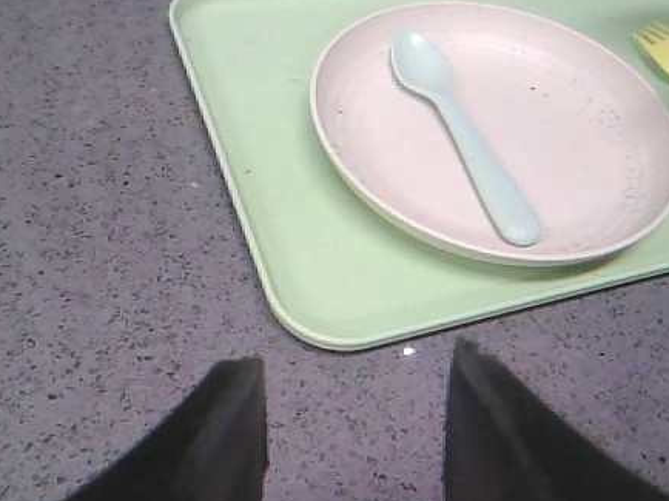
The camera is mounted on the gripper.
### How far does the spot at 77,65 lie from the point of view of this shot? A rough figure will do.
around 42 cm

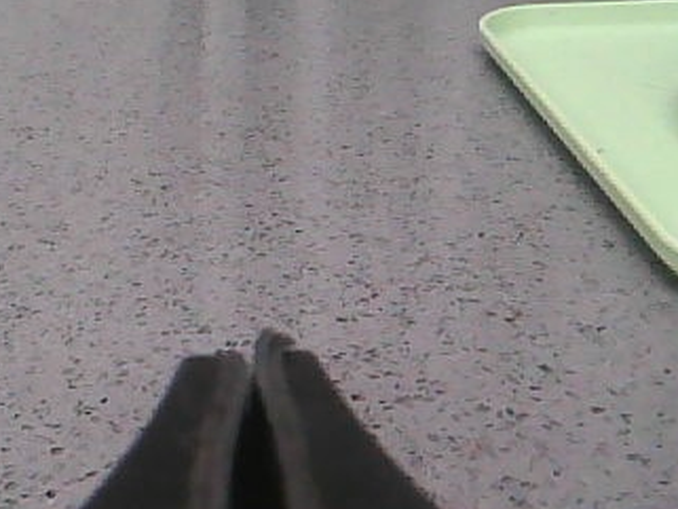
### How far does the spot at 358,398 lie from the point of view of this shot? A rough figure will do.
around 25 cm

